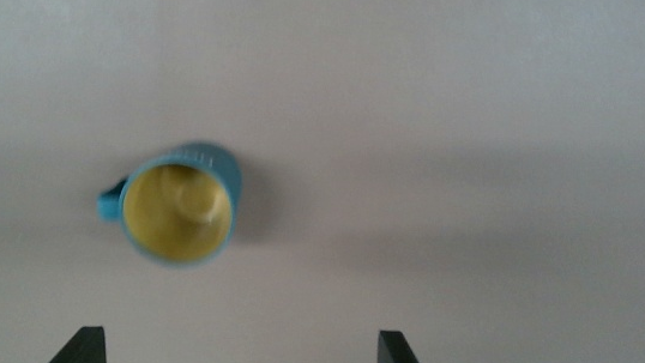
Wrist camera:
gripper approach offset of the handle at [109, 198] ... 8 inches.
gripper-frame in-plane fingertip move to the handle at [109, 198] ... 5 inches left / 1 inch up.
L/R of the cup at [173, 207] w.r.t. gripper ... Left.
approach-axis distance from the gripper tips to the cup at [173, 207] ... 10 inches.
